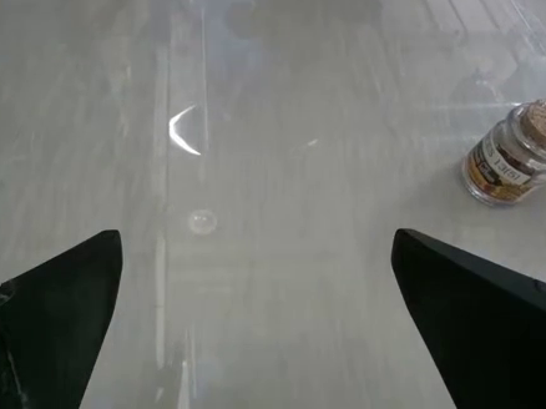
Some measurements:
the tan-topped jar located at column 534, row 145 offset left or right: right: 14 centimetres
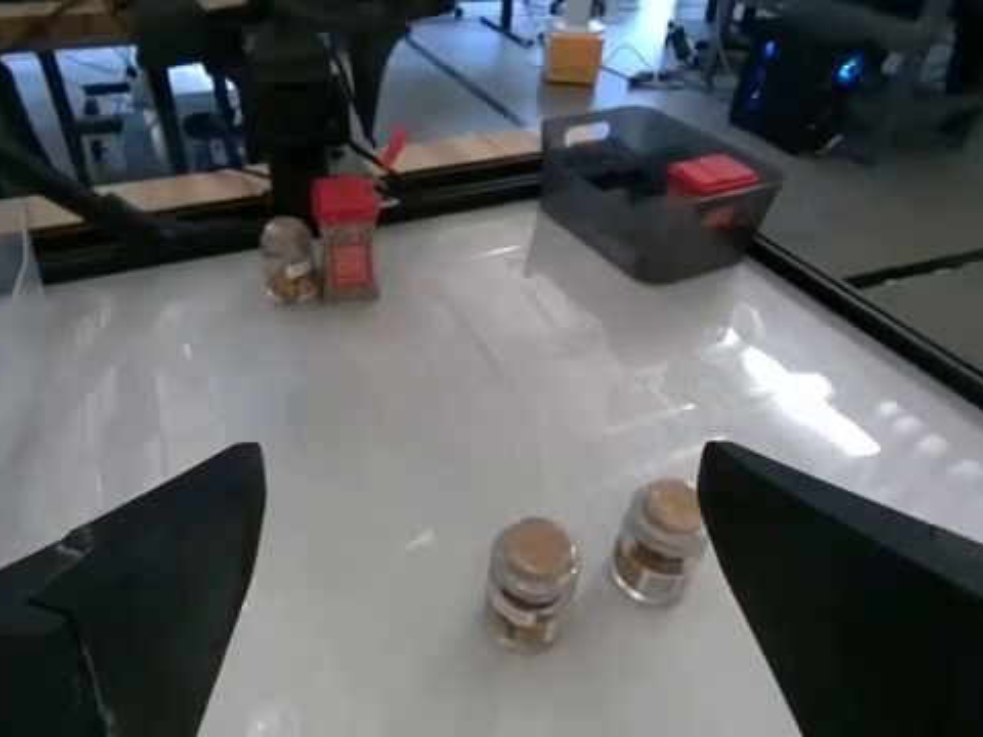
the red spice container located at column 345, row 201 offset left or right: left: 8 centimetres
